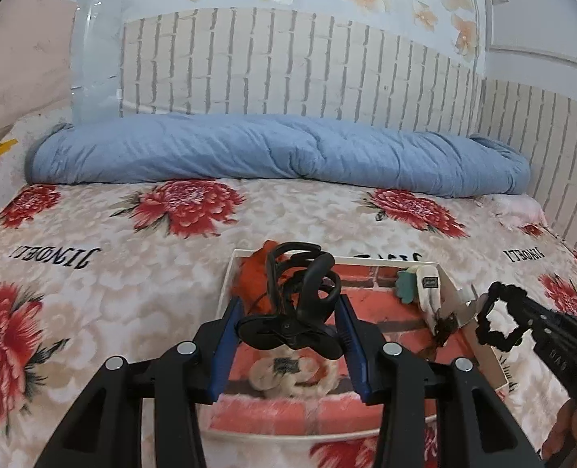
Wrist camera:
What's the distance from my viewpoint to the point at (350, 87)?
93.5 centimeters
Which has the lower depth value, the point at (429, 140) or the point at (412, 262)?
The point at (412, 262)
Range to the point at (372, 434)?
15.3 centimeters
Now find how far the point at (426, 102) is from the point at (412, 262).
107.1 centimeters
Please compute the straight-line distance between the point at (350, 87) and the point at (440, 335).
103.3 centimeters
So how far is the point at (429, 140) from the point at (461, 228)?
41.0 centimeters
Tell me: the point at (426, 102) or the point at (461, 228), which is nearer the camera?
The point at (461, 228)
